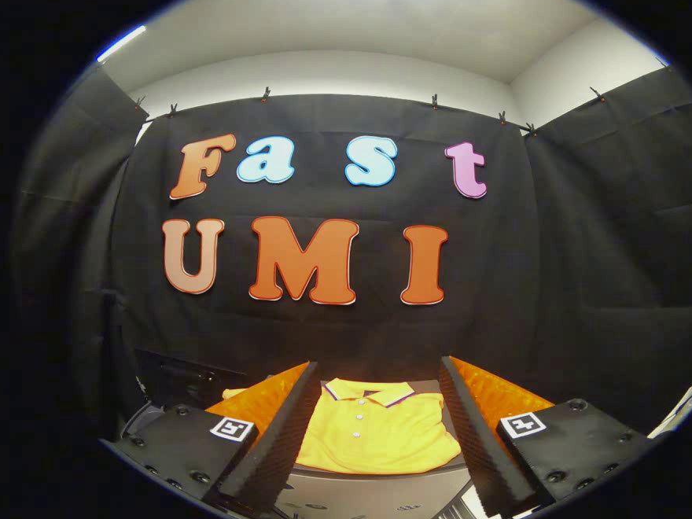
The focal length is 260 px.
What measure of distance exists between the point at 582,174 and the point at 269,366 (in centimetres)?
151.8

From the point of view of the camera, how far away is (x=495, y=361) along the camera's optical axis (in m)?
0.861

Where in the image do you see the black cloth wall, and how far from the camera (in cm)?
(579, 281), 67.8 cm

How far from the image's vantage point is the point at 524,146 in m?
0.949

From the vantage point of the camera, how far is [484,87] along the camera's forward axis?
1.348 metres

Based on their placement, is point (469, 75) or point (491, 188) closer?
point (491, 188)

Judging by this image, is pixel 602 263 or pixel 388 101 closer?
pixel 602 263

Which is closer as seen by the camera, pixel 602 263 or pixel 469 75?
pixel 602 263

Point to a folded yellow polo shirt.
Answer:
[374,435]

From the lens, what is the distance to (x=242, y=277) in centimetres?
87.5

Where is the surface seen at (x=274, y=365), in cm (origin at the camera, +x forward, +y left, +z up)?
(85.7, 27.5, -44.3)

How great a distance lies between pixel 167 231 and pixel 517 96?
258.2cm

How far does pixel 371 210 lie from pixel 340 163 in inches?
10.07

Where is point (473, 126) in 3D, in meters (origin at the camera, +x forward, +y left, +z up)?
(0.991, -0.598, 0.755)

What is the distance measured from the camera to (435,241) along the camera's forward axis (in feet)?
2.970

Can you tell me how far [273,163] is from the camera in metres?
0.951

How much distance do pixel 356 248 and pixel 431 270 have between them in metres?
0.286

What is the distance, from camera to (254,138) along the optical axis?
0.977 metres

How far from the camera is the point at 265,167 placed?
947 mm

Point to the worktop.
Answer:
[427, 387]
